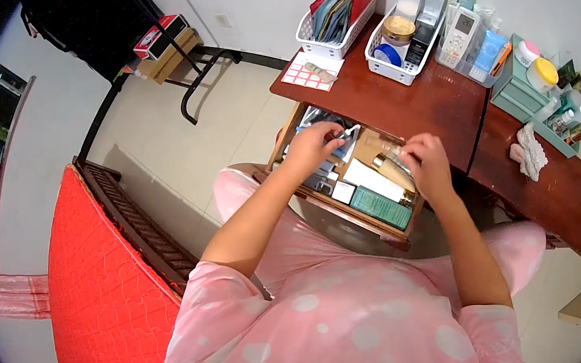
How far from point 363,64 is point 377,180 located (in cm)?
27.7

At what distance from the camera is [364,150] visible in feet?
1.813

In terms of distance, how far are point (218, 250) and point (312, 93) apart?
37.4cm

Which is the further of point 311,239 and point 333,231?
point 333,231

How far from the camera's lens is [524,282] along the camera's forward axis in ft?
1.033

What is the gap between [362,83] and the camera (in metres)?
0.488

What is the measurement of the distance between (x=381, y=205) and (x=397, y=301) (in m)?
0.276

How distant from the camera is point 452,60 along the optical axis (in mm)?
419

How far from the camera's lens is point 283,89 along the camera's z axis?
0.536 meters

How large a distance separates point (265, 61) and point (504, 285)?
1.204 m

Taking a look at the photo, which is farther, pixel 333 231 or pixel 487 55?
pixel 333 231

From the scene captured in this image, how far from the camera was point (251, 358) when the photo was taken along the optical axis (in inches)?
7.72

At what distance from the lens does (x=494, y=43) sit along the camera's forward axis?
0.320 metres

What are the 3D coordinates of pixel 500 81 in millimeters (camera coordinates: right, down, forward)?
(484, -260, 379)

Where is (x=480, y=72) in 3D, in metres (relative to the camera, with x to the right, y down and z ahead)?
(0.423, -0.270, 0.391)

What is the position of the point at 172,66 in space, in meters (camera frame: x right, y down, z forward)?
(-0.701, -0.662, 1.164)

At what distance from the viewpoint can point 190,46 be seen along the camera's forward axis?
114.7 cm

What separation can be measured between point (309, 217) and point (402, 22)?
2.522 ft

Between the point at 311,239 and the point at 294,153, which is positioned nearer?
the point at 294,153

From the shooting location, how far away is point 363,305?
26.2cm

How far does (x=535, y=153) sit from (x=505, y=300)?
0.308 meters
